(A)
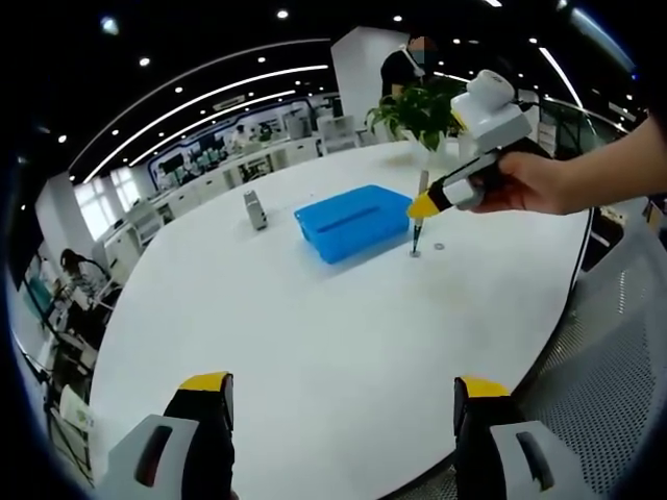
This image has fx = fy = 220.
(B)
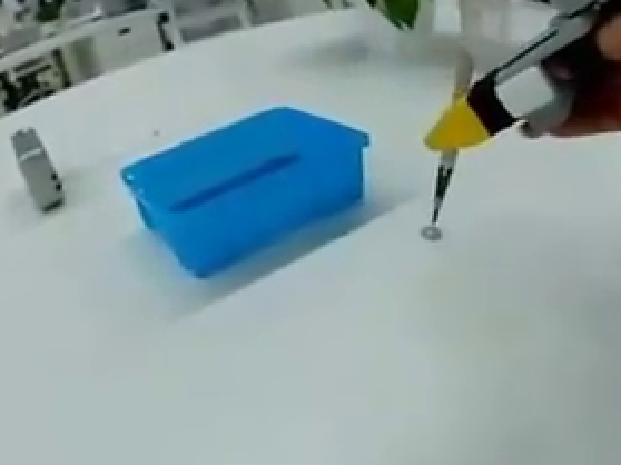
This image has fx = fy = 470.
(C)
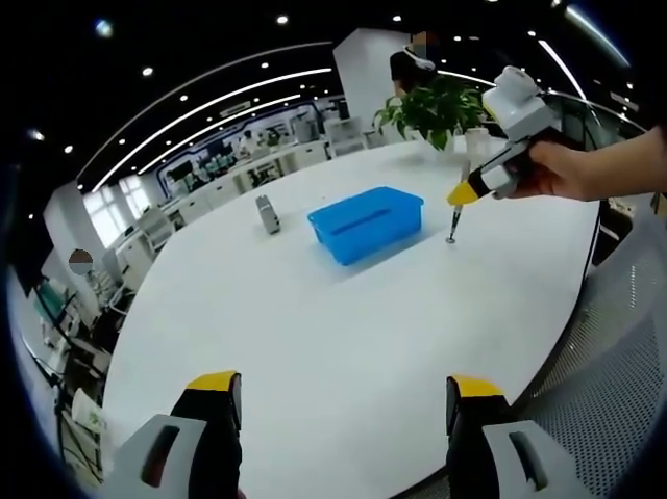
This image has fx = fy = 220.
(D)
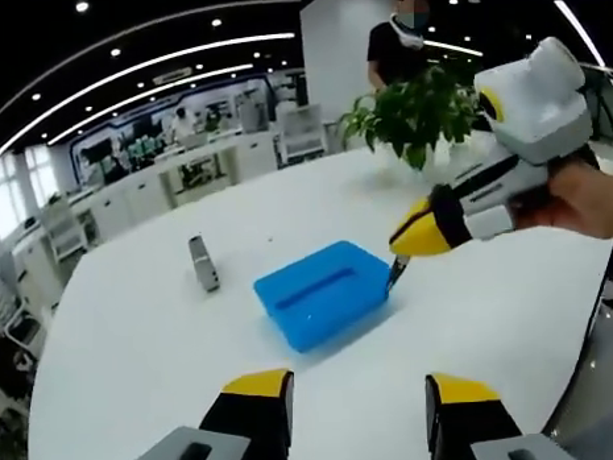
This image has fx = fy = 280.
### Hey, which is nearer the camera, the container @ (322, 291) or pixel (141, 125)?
the container @ (322, 291)

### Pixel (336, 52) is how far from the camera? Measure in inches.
about 114.2 inches

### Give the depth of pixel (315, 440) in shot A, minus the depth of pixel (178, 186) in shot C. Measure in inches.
-149.8 inches

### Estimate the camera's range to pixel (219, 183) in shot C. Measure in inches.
about 84.5 inches

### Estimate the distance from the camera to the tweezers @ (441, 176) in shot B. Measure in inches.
about 12.1 inches

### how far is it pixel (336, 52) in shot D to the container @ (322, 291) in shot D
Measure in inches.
about 132.7 inches

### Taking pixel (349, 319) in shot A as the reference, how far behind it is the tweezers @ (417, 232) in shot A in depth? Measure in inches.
about 1.8 inches

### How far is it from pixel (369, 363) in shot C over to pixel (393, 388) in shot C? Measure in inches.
about 1.4 inches

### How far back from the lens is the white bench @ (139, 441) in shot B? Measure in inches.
about 8.3 inches

